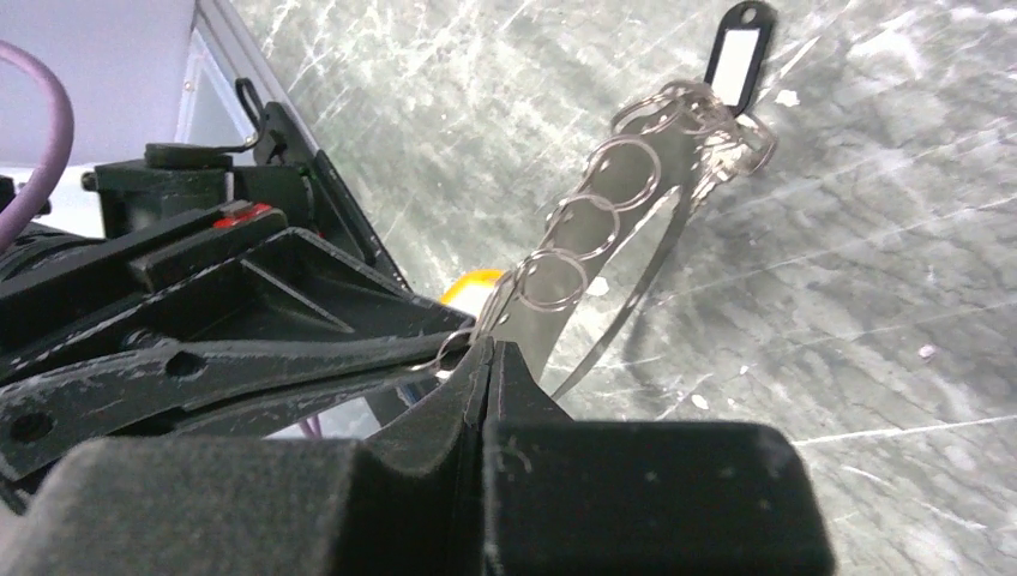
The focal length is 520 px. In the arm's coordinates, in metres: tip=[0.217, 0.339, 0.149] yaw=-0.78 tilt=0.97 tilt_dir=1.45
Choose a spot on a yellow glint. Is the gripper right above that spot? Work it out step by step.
Yellow glint: at (471, 287)
Spot straight below the gripper: (554, 333)
Gap right in the picture ≈ -0.040 m
Gap up in the picture ≈ 0.011 m
Picture right, in the arm's axes = (cos(yaw), sin(yaw)) = (cos(-0.78), sin(-0.78)) = (0.711, -0.703)
Picture up, in the arm's axes = (-sin(yaw), cos(yaw)) = (0.703, 0.711)
Move = gap right × picture right + gap up × picture up = -0.040 × (0.711, -0.703) + 0.011 × (0.703, 0.711) = (-0.021, 0.036) m
New position = tip + move = (0.217, 0.339) + (-0.021, 0.036) = (0.196, 0.375) m
Distance to move = √((-0.021)² + 0.036²) = 0.042 m
Lined up (within 0.02 m)? 0.042 ≥ 0.02, so no
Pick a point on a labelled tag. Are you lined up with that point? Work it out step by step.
Labelled tag: at (735, 54)
Spot straight below the gripper: (554, 333)
Gap right in the picture ≈ 0.013 m
Gap up in the picture ≈ 0.103 m
Picture right, in the arm's axes = (cos(yaw), sin(yaw)) = (cos(-0.78), sin(-0.78)) = (0.711, -0.703)
Picture up, in the arm's axes = (-sin(yaw), cos(yaw)) = (0.703, 0.711)
Move = gap right × picture right + gap up × picture up = 0.013 × (0.711, -0.703) + 0.103 × (0.703, 0.711) = (0.082, 0.064) m
New position = tip + move = (0.217, 0.339) + (0.082, 0.064) = (0.299, 0.403) m
Distance to move = √(0.082² + 0.064²) = 0.104 m
Lined up (within 0.02 m)? 0.104 ≥ 0.02, so no
